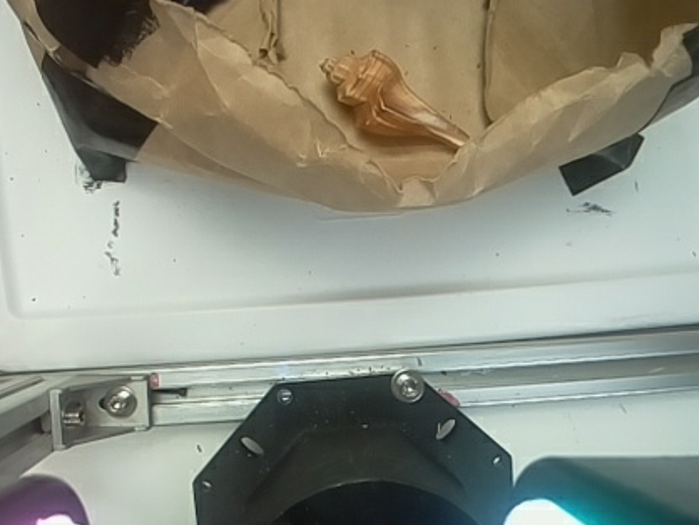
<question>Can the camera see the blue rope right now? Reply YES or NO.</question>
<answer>NO</answer>
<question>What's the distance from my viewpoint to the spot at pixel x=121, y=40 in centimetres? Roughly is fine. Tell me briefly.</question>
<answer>Roughly 15 cm.</answer>
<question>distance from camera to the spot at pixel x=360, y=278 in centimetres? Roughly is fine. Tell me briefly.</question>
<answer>Close to 28 cm.</answer>
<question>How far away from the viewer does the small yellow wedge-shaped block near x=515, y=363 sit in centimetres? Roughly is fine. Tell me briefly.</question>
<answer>The camera can't see the small yellow wedge-shaped block from here.</answer>
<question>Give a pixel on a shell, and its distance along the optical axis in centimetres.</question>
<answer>x=390, y=97, 26 cm</answer>
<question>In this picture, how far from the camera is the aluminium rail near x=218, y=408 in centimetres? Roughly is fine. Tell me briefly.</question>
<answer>28 cm or so.</answer>
